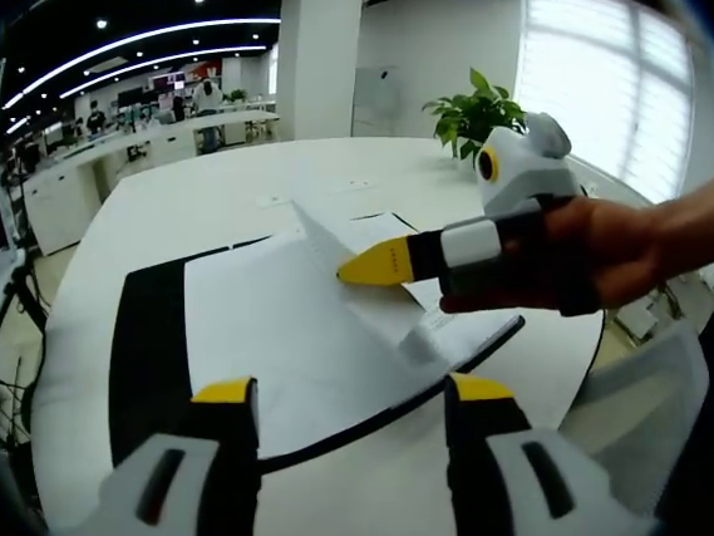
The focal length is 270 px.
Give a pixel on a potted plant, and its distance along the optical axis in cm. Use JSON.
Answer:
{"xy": [479, 109], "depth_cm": 71.2}

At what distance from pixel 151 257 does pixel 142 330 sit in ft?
0.531

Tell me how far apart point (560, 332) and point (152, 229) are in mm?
719

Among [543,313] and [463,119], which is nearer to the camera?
[543,313]

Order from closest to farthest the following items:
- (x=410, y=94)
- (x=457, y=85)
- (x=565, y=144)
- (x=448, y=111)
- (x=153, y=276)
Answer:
(x=565, y=144) < (x=153, y=276) < (x=448, y=111) < (x=457, y=85) < (x=410, y=94)

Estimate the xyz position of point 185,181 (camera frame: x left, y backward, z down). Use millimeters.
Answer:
(491, -611, -244)

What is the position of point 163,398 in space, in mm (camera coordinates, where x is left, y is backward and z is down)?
(181, -178, 126)

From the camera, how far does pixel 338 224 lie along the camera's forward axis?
1.459 feet

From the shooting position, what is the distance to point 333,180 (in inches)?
25.14

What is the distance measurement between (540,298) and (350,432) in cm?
17.8

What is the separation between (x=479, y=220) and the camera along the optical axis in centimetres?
13.6

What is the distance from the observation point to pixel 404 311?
175 mm

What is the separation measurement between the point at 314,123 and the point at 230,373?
2.957 meters

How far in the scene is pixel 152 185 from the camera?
59.4 centimetres

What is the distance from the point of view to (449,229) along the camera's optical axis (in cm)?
14.0

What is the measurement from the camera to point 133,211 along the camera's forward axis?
0.461m

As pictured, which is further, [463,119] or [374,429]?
[463,119]

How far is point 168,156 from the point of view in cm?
163.3
